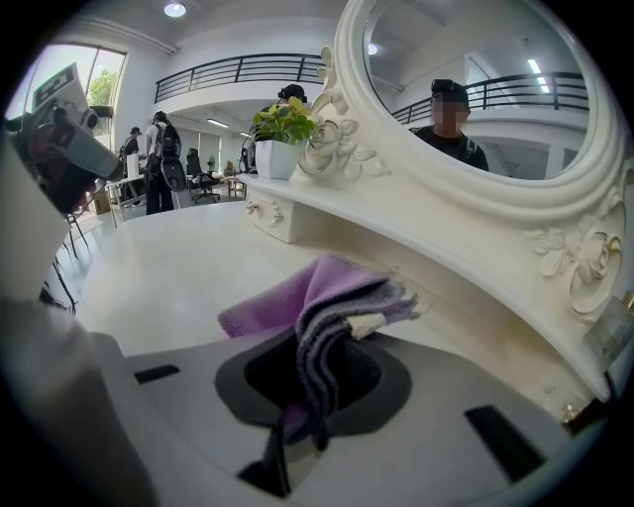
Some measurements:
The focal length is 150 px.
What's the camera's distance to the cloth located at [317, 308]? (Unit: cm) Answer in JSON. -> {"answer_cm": 8.5}
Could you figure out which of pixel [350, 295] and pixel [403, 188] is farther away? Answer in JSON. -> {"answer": "pixel [403, 188]"}
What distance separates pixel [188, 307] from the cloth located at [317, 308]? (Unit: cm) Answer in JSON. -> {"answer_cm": 12.5}
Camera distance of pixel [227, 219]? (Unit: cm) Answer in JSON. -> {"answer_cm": 29.3}
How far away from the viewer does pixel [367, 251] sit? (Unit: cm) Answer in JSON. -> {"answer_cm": 26.3}
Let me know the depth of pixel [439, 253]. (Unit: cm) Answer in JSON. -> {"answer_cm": 10.1}
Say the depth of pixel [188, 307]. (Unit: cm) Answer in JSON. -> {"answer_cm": 11.0}
